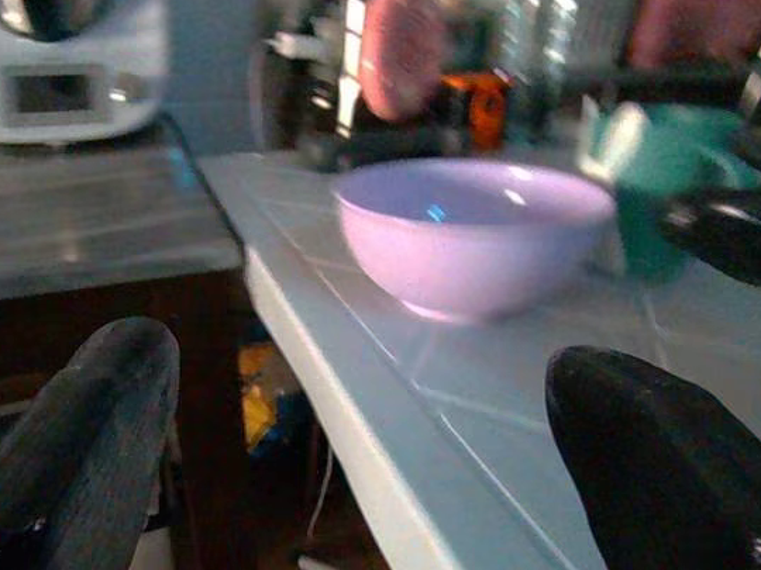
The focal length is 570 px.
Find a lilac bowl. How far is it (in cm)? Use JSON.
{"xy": [468, 241], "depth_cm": 25.2}
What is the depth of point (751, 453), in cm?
6.5
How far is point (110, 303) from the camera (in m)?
0.417
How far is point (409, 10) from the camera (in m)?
0.664
